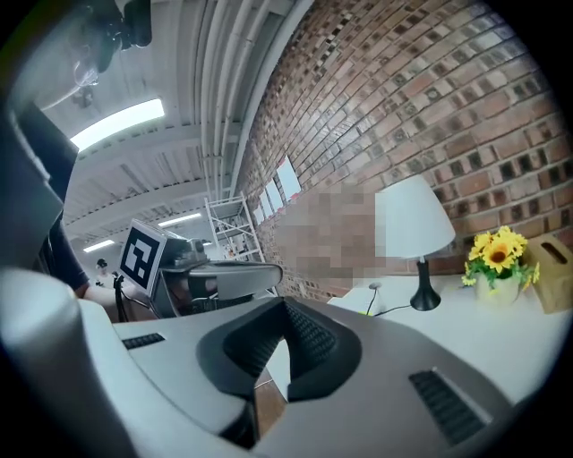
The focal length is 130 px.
camera range to the spot at pixel x=271, y=247	164.2 cm
the spot at pixel x=363, y=145 depth (from camera)	45.8 cm
lens-to-spot at pixel x=265, y=128 distance	105.1 cm
dist the spot at pixel x=340, y=150 to the spot at pixel x=200, y=206	401.5 cm
measured depth of the spot at pixel x=170, y=258	11.7 cm
shallower of the spot at pixel x=200, y=206 and the spot at pixel x=248, y=136	The spot at pixel x=248, y=136
the spot at pixel x=340, y=150 z-depth	55.9 cm
